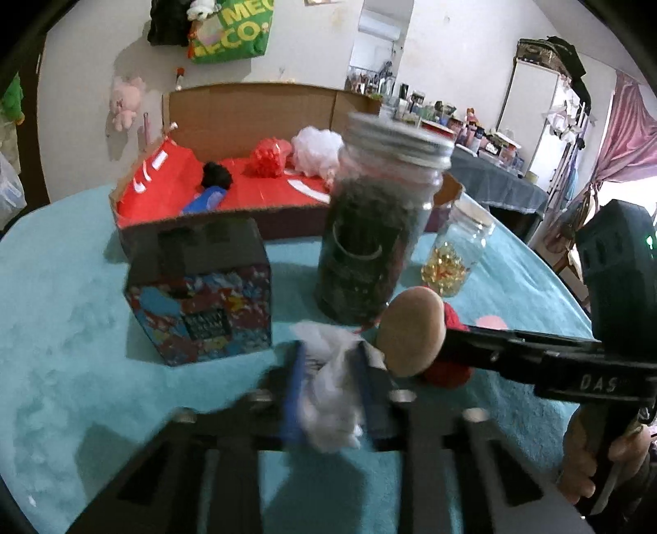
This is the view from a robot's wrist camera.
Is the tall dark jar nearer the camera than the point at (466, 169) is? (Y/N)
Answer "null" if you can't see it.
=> Y.
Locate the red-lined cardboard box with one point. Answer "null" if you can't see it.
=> (246, 111)
